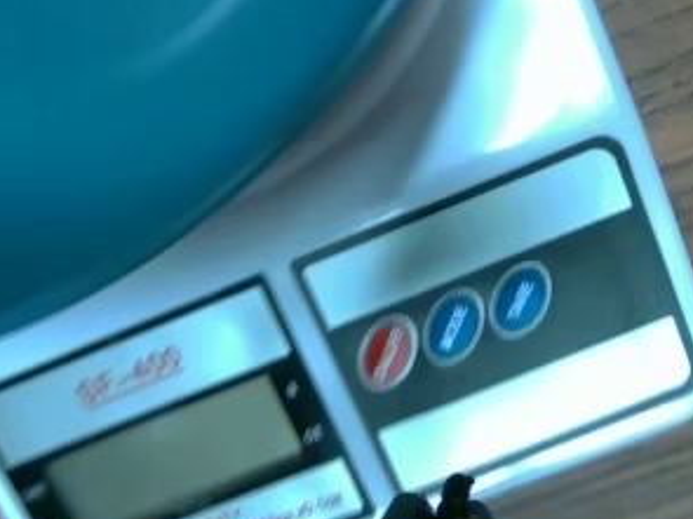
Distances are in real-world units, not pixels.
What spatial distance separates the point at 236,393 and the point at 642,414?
0.271ft

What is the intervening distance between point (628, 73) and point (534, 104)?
3.3 cm

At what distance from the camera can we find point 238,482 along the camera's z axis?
0.531 ft

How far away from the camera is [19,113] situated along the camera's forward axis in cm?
14.0

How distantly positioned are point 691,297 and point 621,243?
1.8 centimetres

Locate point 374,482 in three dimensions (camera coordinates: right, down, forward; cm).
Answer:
(0.6, 4.6, 15.8)

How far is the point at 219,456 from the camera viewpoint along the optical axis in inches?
6.35

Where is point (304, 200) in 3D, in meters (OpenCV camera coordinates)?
(-0.008, -0.011, 0.150)

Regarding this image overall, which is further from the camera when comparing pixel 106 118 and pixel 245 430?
pixel 245 430

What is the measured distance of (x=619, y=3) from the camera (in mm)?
158

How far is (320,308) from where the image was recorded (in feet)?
0.502

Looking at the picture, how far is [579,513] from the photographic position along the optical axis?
6.60 inches

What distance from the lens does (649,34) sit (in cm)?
15.8

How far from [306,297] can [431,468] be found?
44 millimetres

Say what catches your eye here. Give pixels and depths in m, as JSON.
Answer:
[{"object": "white scale", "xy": [494, 311], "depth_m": 0.149}]

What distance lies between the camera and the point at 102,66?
0.141 metres
